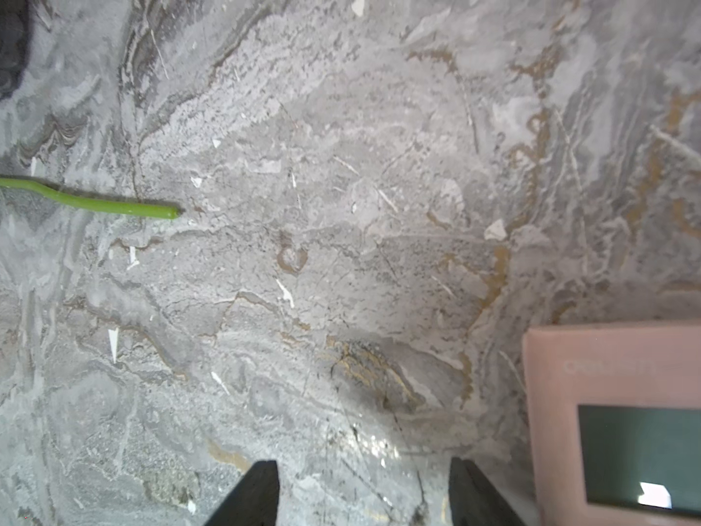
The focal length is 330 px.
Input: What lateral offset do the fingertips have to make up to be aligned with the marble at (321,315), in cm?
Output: Left: 1.9 cm
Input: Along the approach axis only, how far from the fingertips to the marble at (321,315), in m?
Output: 0.049 m
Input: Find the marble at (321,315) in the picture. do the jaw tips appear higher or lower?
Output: Lower
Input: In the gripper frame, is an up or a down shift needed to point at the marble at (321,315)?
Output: Up
